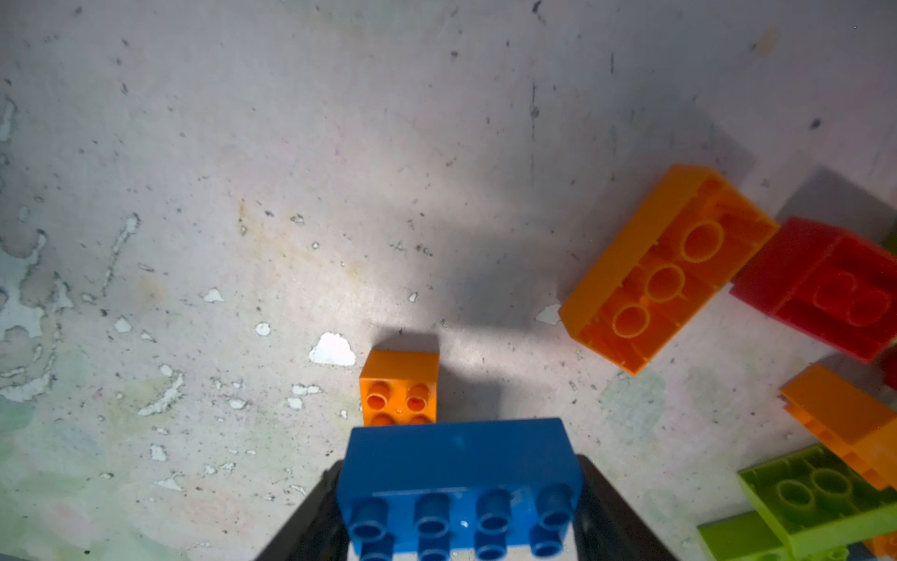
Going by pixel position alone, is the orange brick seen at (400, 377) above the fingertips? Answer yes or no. Yes.
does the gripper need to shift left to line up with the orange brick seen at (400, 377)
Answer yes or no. Yes.
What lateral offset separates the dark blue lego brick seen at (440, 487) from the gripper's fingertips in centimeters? 0.4 centimetres left.
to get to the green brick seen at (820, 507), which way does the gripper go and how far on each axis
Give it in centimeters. 18.1 centimetres right, 7.2 centimetres down and 3.3 centimetres forward.
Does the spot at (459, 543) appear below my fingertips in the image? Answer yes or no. Yes.
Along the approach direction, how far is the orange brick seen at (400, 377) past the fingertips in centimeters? 3.8 centimetres.
